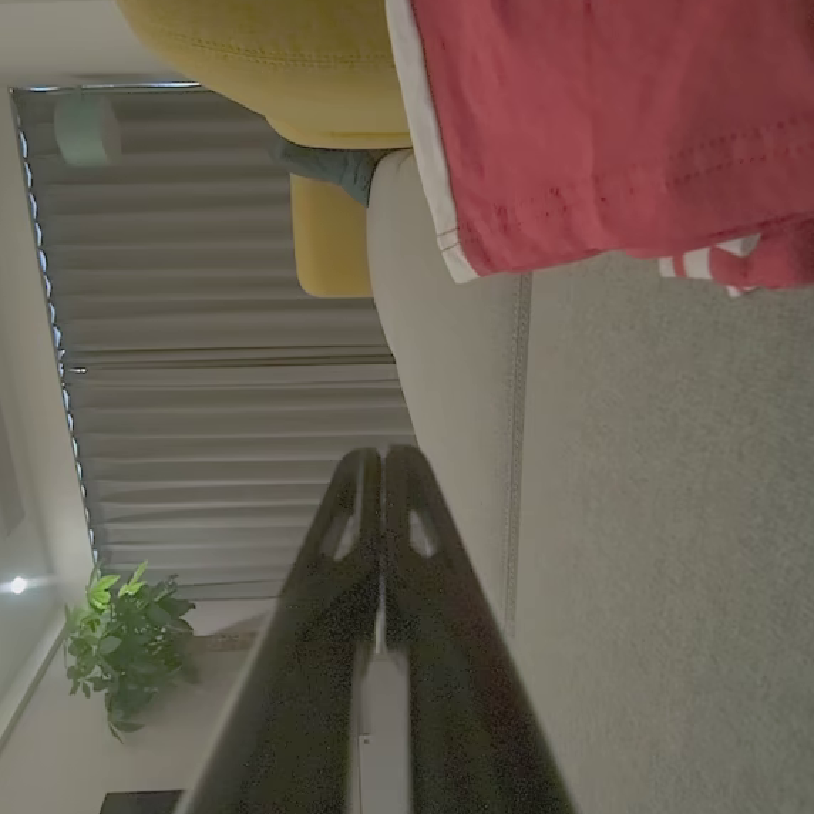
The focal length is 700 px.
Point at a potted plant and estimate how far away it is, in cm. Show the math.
Pixel: (125, 632)
Edges: (87, 593), (168, 686)
Size in the image = √((168 - 87)² + (686 - 593)²) = 123 px
Physical size ≈ 65.0 cm
Distance = focal length × physical size / size in the image = 700 × 65.0 / 123 = 369.9 cm
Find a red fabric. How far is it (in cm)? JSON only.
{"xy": [695, 3], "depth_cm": 13.0}
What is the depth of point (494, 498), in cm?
71.1
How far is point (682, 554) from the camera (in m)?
0.23
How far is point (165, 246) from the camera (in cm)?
380.5
